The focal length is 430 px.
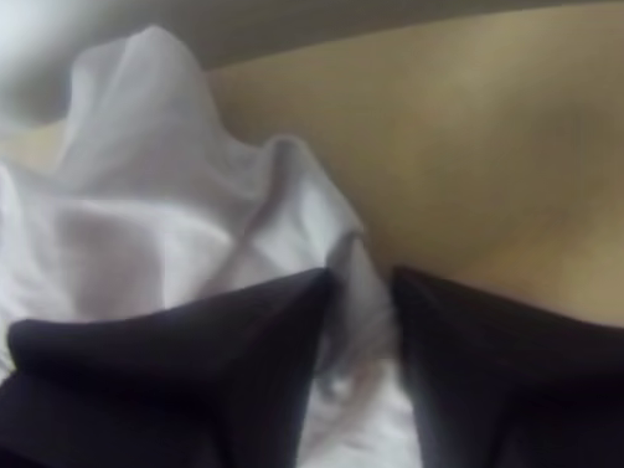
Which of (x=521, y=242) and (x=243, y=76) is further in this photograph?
(x=243, y=76)

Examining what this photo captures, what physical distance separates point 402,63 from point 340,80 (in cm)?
2.1

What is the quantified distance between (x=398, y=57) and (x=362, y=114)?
2.1 centimetres

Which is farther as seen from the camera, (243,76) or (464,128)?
(243,76)

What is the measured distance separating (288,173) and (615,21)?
0.356 ft

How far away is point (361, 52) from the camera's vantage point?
126 mm

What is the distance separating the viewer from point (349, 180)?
124 mm

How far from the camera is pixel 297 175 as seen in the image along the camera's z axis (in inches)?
4.48

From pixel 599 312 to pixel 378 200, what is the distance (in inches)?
2.74

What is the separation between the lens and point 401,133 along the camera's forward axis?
4.68 inches

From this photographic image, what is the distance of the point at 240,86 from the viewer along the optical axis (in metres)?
0.15

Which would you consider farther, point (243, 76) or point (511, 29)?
point (243, 76)

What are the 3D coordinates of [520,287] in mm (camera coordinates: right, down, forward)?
(54, 15, 102)

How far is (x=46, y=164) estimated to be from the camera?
20.2 centimetres

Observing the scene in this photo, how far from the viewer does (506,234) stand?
0.342 feet

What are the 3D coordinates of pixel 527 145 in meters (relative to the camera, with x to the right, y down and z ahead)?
(0.058, -0.023, 0.103)

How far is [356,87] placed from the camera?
126 millimetres

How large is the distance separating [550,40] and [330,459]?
13.7 centimetres

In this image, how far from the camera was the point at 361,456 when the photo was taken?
0.341 feet

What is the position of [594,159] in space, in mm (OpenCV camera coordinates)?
(75, -18, 94)

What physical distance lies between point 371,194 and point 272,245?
3.2 centimetres
